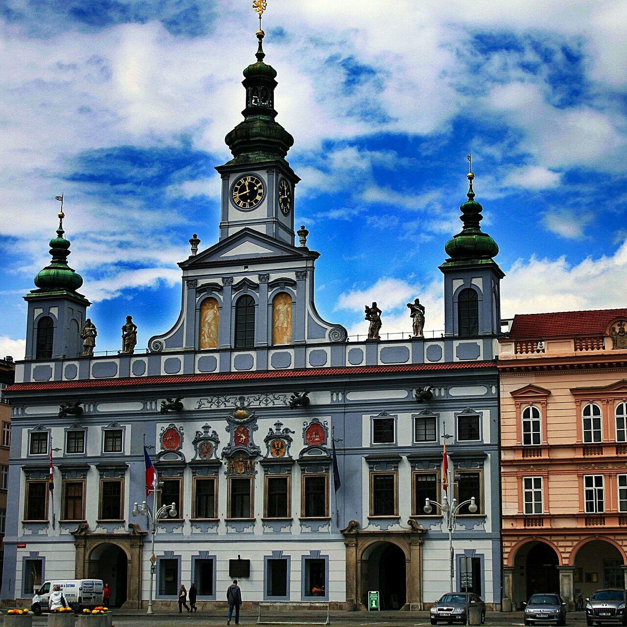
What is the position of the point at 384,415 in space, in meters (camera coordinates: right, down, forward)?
(3.76, 5.43, 63.41)

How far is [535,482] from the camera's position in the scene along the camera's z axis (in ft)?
198

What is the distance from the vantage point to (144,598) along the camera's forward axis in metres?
64.9

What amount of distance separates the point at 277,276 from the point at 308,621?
20826 millimetres

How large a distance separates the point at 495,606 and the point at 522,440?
27.5 feet

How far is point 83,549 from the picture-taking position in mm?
66625

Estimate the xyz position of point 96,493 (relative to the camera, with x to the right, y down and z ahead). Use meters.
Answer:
(-12.22, 10.12, 67.25)

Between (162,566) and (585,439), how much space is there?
2385 centimetres

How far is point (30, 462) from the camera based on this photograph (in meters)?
69.3

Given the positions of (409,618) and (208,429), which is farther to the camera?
(208,429)

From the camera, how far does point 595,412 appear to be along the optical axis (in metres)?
60.2

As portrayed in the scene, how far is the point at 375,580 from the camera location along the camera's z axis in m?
63.9

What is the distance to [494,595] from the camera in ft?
195

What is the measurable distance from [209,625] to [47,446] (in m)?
25.3

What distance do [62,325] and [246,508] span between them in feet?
54.3

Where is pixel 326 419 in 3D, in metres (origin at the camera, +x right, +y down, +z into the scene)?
(0.70, 5.71, 64.25)

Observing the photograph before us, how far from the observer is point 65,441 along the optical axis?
226 ft

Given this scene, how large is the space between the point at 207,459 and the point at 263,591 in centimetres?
783

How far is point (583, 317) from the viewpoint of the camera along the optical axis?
64.8 m

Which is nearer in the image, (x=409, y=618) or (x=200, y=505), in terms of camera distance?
(x=409, y=618)
